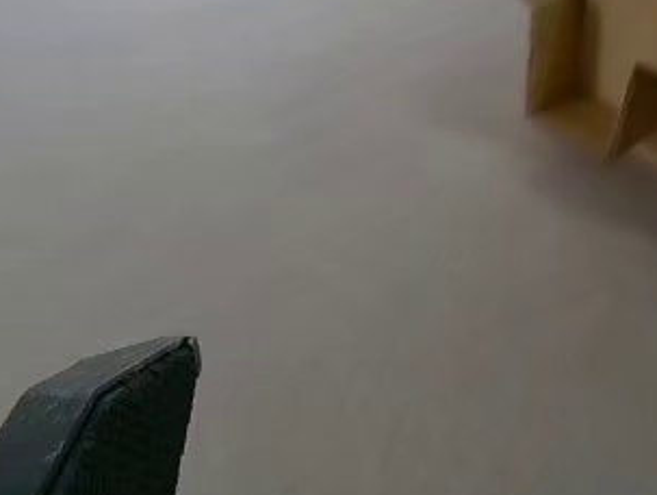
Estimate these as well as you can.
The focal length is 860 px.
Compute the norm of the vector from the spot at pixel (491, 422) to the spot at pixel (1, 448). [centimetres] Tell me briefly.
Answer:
Around 10cm.
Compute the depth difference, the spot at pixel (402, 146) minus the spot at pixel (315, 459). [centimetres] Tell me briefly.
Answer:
Looks like 6cm.
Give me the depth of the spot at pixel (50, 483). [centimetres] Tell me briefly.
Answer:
7cm.
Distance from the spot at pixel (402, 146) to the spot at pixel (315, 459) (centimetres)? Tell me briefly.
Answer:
Around 9cm, point to point.
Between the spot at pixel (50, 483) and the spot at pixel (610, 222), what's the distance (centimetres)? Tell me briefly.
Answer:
15cm
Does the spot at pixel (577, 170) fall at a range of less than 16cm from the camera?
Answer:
no
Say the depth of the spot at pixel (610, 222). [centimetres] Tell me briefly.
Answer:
Approximately 19cm.
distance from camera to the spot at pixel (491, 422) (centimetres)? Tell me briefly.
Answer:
15cm or so.
